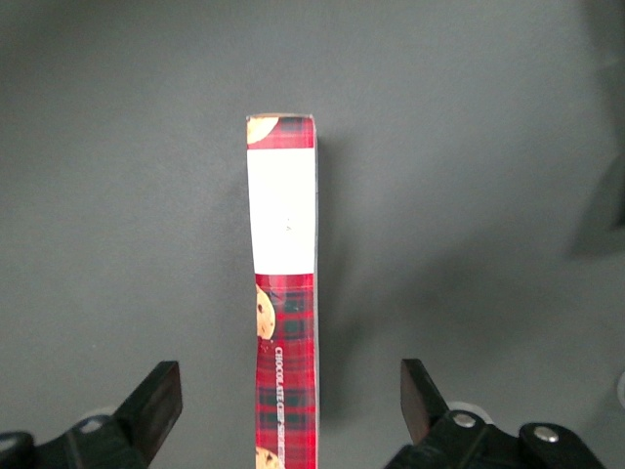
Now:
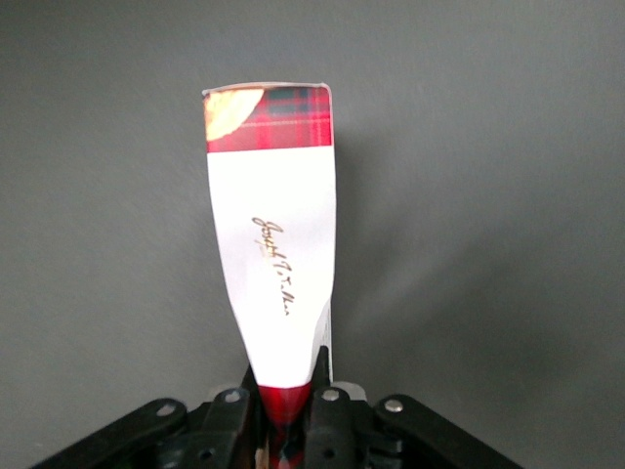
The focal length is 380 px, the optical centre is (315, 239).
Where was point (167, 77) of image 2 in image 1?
[192, 78]
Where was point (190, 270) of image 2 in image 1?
[207, 215]
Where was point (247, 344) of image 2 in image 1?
[255, 232]
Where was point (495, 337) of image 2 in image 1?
[419, 261]
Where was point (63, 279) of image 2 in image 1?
[114, 223]
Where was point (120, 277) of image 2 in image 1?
[156, 221]
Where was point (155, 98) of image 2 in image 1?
[183, 93]
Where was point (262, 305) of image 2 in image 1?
[263, 208]
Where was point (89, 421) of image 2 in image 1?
[131, 328]
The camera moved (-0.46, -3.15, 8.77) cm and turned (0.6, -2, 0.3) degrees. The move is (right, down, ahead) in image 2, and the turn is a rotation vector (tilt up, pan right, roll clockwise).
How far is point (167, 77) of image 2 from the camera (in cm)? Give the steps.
Same point in image 1: (192, 78)
Lens distortion: small
Corrected for the turn = (192, 78) rotated by (-0.6, 2, -0.3) degrees = (206, 85)
Disparity in x = 206 − 167 = 39 px
Pixels from centre = 206 − 315 = -109 px
Depth = (focal length × move right − pixels from centre × move ahead) ÷ disparity = (380 × (-0.46) − (-109) × 8.77) ÷ 39 = (-174.8 − (-955.93)) ÷ 39 = 781.13 ÷ 39 = 20.0 cm
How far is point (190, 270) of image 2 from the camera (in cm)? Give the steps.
Same point in image 1: (207, 215)
Lens distortion: small
Corrected for the turn = (207, 215) rotated by (-0.6, 2, -0.3) degrees = (221, 220)
Disparity in y = 220 − 270 = -50 px
Pixels from centre = 220 − 239 = -19 px
Depth = (focal length × move down − pixels from centre × move ahead) ÷ disparity = (380 × (-3.15) − (-19) × 8.77) ÷ (-50) = (-1197 − (-166.63)) ÷ (-50) = -1030.37 ÷ (-50) = 20.6 cm
